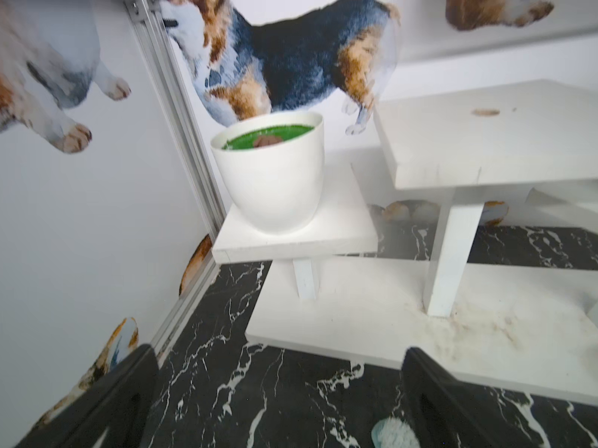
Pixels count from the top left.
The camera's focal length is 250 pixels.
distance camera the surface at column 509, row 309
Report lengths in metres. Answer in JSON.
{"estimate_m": 0.306}
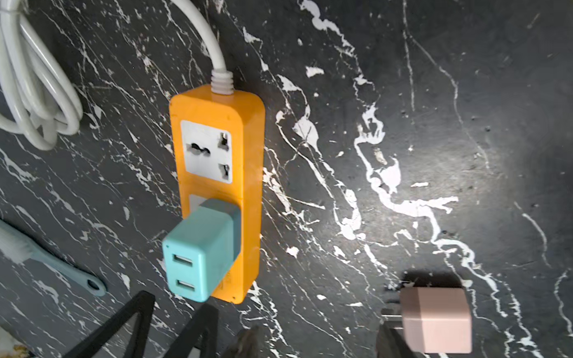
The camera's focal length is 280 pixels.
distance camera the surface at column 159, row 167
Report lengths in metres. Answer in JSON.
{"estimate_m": 0.242}
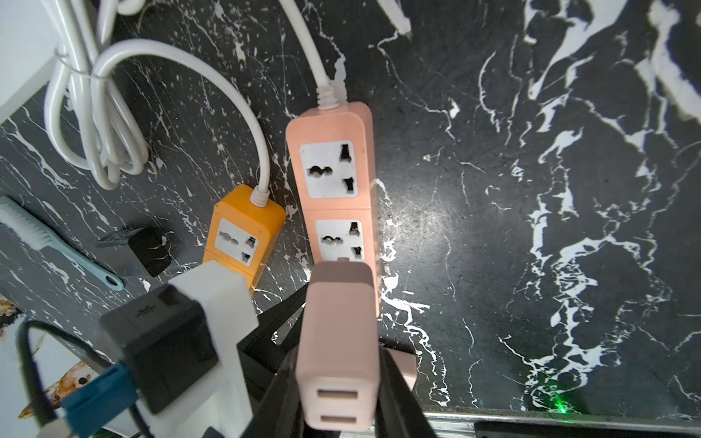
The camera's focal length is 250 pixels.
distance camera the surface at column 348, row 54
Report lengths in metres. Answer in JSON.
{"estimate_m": 0.146}
